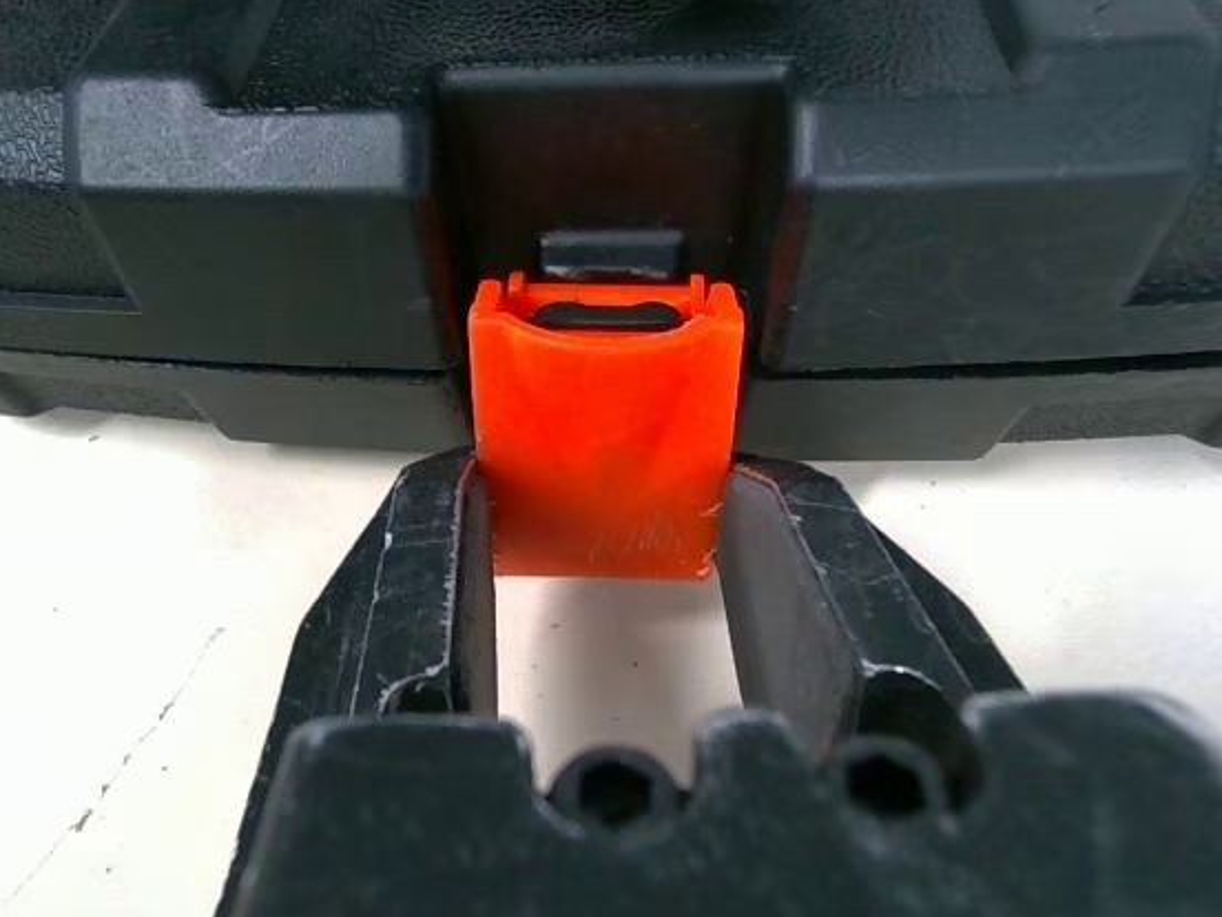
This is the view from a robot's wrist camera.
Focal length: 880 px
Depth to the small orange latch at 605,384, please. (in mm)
94 mm

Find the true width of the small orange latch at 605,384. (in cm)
2.9 cm

